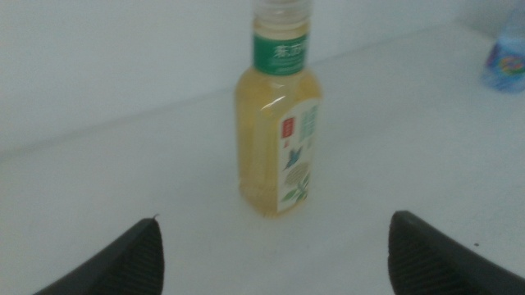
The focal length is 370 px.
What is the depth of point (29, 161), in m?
0.42
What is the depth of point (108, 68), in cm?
42.9
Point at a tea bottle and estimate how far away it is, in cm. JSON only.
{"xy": [279, 130], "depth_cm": 28.5}
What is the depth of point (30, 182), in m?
0.40
